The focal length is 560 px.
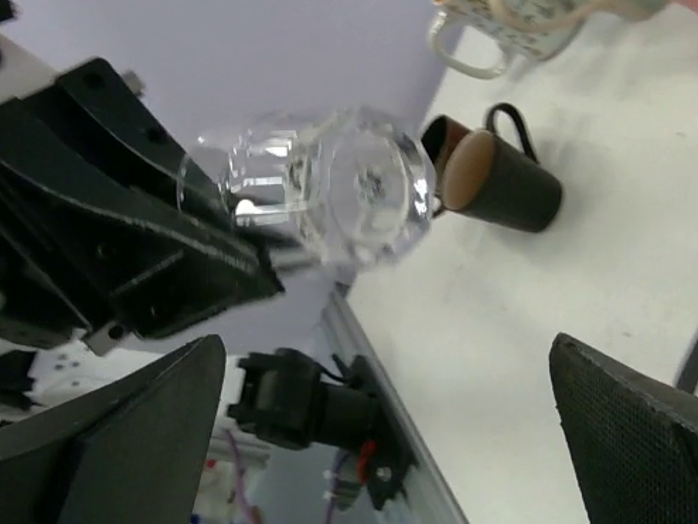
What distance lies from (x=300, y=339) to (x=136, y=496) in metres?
0.782

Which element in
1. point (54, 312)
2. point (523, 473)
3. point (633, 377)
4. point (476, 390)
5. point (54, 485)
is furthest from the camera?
point (476, 390)

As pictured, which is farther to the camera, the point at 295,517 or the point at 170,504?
the point at 295,517

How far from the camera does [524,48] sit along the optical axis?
0.503 m

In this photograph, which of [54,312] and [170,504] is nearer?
[170,504]

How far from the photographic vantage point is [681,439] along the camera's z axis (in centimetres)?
7.7

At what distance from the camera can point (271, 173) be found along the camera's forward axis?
165 mm

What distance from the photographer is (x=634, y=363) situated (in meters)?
0.319

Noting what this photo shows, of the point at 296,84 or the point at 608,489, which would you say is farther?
the point at 296,84

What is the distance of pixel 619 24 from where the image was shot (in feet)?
1.410

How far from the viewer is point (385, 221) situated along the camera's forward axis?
154 millimetres

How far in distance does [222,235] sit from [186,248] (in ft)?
0.044

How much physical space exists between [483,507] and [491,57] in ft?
1.553

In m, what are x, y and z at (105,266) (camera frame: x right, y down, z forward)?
(-0.089, 0.002, 0.210)

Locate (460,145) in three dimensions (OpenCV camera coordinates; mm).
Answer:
(88, -91, 431)

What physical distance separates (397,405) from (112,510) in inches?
19.49

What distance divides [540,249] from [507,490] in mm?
184

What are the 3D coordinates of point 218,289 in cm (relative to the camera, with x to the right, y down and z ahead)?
(-4.4, 0.9, 19.1)

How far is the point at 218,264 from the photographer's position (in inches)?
7.00

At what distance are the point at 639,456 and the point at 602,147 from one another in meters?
0.364

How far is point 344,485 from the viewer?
0.583 m

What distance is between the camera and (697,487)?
0.241 ft

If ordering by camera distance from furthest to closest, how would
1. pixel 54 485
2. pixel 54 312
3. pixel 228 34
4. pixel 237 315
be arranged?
pixel 237 315, pixel 228 34, pixel 54 312, pixel 54 485
